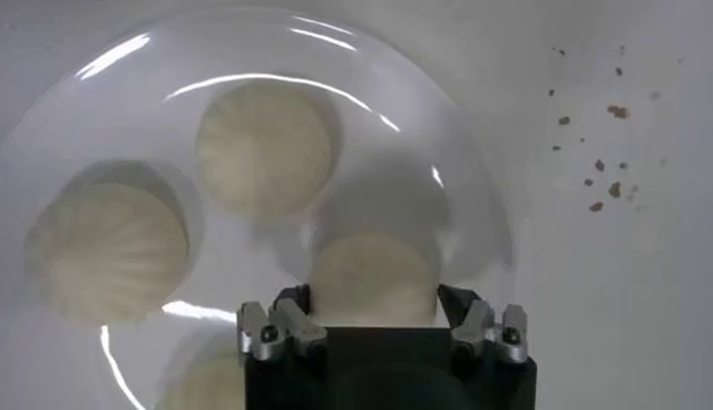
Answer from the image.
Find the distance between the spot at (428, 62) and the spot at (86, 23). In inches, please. 8.9 inches
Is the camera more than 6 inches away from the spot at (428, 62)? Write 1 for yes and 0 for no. 1
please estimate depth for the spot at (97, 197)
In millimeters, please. 203 millimeters
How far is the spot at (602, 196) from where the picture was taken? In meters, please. 0.250 meters
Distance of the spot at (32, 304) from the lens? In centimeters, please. 21.6 centimeters
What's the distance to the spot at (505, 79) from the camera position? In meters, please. 0.252 meters
